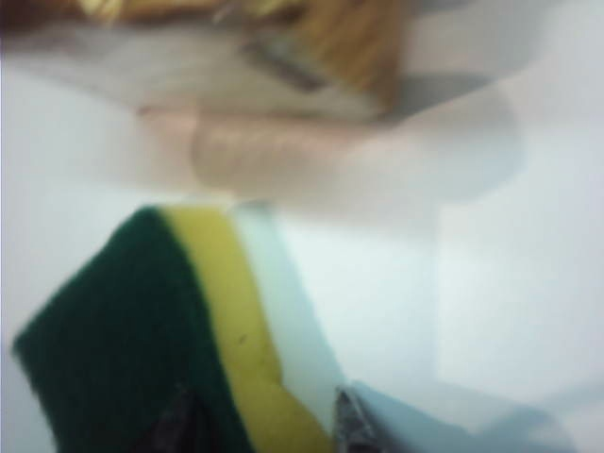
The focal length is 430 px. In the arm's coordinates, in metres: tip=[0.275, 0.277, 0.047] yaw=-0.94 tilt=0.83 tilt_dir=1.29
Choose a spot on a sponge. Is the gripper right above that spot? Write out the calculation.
Sponge: pixel (160, 321)
Where the gripper would land: (267, 392)
Gap right in the image ≈ -0.022 m
Gap up in the image ≈ 0.015 m
Image right, in the arm's axes = (cos(yaw), sin(yaw)) = (cos(-0.94), sin(-0.94)) = (0.590, -0.808)
Image up, in the arm's axes = (-sin(yaw), cos(yaw)) = (0.808, 0.590)
Move = gap right × image right + gap up × image up = -0.022 × (0.590, -0.808) + 0.015 × (0.808, 0.590) = (-0.001, 0.027) m
New position = tip + move = (0.275, 0.277) + (-0.001, 0.027) = (0.274, 0.304) m
Distance to move = √((-0.001)² + 0.027²) = 0.027 m
Lined up (within 0.02 m)? 0.027 ≥ 0.02, so no
